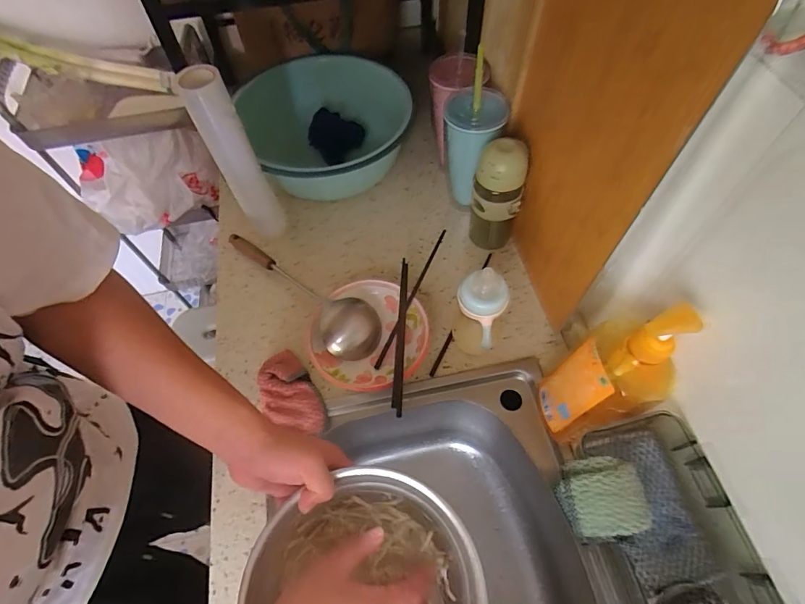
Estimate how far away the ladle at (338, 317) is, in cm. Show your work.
Endpoints: (234, 233), (361, 360)
Actual size ≈ 29.4 cm
Size in pixels = √((361 - 234)² + (360 - 233)²) = 180 px
Focal length ≈ 420 px
Depth = focal length × actual size / size in pixels = 420 × 29.4 / 180 = 68.6 cm
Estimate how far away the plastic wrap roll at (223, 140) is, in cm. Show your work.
Endpoints: (189, 66), (275, 237)
Actual size ≈ 29.5 cm
Size in pixels = √((275 - 189)² + (237 - 66)²) = 191 px
Depth = focal length × actual size / size in pixels = 420 × 29.5 / 191 = 64.9 cm
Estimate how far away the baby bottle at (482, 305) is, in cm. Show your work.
Endpoints: (494, 269), (462, 350)
Actual size ≈ 12.0 cm
Size in pixels = √((494 - 462)² + (350 - 269)²) = 87 px
Depth = focal length × actual size / size in pixels = 420 × 12.0 / 87 = 57.9 cm
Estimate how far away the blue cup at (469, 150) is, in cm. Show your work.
Endpoints: (501, 94), (454, 199)
Actual size ≈ 19.5 cm
Size in pixels = √((501 - 454)² + (199 - 94)²) = 115 px
Depth = focal length × actual size / size in pixels = 420 × 19.5 / 115 = 71.2 cm
